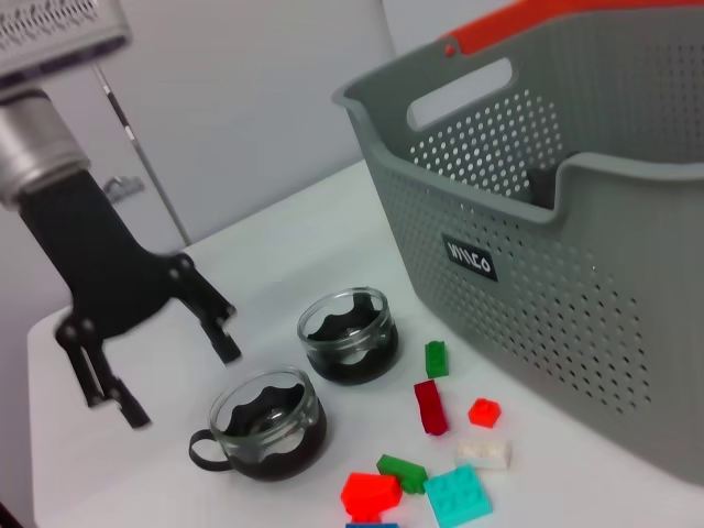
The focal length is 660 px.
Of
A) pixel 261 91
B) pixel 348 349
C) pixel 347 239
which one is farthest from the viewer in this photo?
pixel 261 91

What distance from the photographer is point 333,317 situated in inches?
21.98

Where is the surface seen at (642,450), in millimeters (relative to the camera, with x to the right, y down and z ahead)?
(156, 101, 369)

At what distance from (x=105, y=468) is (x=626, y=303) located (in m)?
0.425

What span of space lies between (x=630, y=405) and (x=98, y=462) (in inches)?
16.41

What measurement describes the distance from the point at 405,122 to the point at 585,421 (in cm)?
28.8

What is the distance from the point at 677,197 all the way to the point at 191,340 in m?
0.520

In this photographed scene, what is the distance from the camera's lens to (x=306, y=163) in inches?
37.21

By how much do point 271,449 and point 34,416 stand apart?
0.331 m

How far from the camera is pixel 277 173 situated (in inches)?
36.79

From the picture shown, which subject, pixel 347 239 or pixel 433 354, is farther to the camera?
pixel 347 239

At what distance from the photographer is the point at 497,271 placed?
0.399m

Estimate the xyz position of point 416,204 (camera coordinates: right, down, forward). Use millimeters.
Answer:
(40, -44, 464)

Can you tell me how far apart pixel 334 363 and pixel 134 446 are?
0.188 meters

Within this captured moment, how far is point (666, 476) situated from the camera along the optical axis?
364 millimetres

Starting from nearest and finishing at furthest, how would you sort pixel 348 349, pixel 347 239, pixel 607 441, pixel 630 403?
pixel 630 403, pixel 607 441, pixel 348 349, pixel 347 239

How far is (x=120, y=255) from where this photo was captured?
420mm

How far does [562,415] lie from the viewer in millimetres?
426

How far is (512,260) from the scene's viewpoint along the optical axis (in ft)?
1.240

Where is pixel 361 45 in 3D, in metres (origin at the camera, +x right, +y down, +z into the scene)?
(0.003, -0.304, 0.919)

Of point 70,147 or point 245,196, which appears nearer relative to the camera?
point 70,147

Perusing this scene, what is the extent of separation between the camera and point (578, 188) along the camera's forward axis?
291 millimetres

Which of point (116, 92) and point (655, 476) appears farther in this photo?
point (116, 92)
